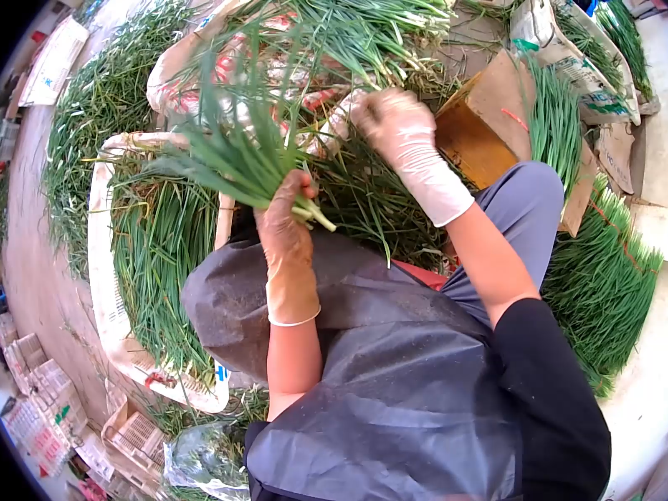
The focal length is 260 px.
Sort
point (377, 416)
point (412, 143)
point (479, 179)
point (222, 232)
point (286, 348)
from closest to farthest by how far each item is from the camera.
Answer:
point (377, 416), point (412, 143), point (286, 348), point (222, 232), point (479, 179)

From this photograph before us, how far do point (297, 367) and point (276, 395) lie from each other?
0.074 m

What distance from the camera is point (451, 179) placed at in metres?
0.287

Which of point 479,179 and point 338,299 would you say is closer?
point 338,299

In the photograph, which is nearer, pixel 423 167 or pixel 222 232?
pixel 423 167

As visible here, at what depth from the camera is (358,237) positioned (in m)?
0.627

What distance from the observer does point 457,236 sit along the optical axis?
1.006ft

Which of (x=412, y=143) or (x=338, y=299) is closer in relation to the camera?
(x=412, y=143)

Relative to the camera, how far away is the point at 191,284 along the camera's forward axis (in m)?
0.353

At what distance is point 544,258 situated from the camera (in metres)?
0.341

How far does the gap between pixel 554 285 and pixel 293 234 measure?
0.931 metres

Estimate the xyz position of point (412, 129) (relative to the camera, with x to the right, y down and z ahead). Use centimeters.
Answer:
(9.5, -15.1, 28.2)

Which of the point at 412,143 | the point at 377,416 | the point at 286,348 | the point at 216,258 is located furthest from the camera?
the point at 216,258

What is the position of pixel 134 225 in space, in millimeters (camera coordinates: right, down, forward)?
(-502, -64, 492)

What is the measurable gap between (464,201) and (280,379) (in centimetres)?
35.8

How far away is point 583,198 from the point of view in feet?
1.504

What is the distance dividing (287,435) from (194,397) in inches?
21.26

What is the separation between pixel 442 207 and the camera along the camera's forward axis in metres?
0.290

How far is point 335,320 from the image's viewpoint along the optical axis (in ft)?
1.216

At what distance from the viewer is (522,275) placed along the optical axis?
0.275m

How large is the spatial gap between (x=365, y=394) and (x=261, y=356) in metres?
0.197

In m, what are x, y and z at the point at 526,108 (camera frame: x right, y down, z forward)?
(0.465, -0.360, 0.427)

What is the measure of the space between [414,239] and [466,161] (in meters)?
0.318
